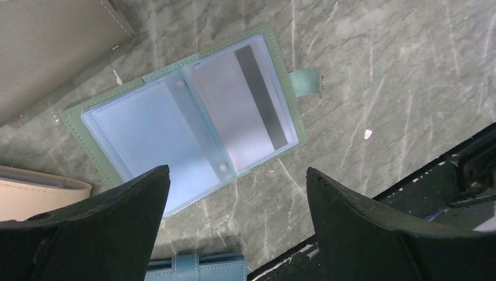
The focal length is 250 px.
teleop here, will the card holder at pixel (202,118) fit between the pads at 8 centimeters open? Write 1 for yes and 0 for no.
0
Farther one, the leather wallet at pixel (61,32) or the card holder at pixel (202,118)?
The card holder
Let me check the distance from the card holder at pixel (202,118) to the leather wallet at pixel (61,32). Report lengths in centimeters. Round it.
About 10 centimeters
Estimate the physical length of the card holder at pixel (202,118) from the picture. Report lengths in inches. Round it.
About 6 inches
